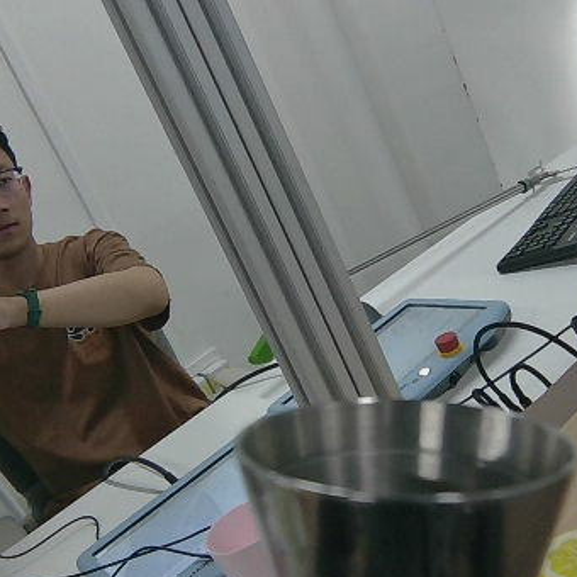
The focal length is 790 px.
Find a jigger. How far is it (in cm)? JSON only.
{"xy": [409, 513], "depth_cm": 8.3}
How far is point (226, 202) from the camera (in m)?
0.469
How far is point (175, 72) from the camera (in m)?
0.452
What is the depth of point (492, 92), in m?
2.473
